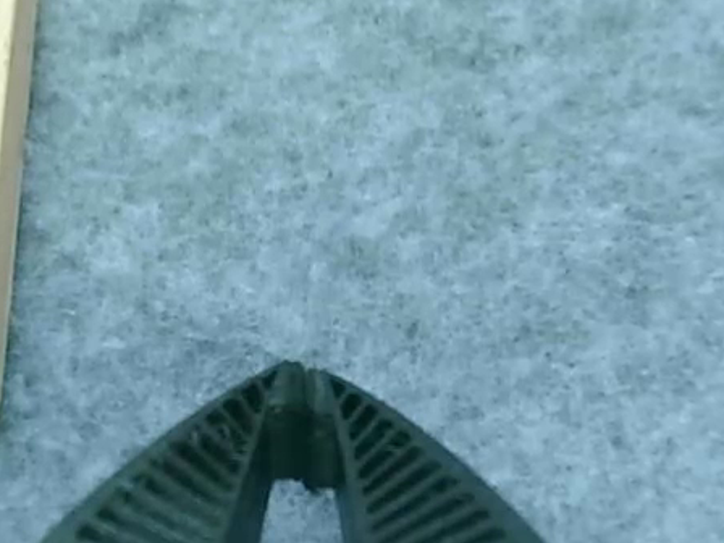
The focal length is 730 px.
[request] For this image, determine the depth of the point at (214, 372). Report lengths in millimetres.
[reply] 142mm.
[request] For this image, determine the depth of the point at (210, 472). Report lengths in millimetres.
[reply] 99mm.
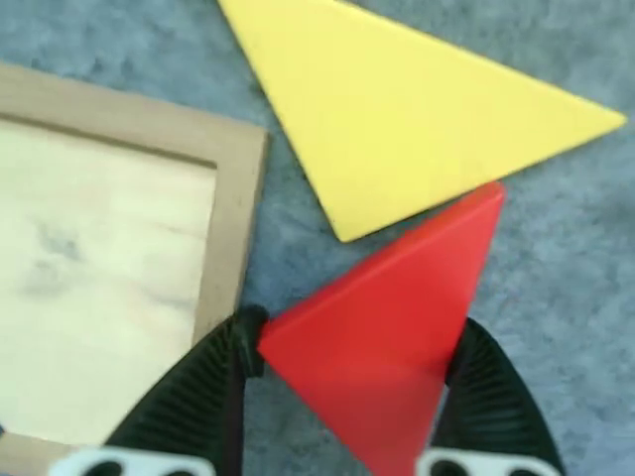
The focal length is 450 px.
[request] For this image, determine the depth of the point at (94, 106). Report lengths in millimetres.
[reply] 98mm.
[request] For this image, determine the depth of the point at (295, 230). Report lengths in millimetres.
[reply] 118mm.
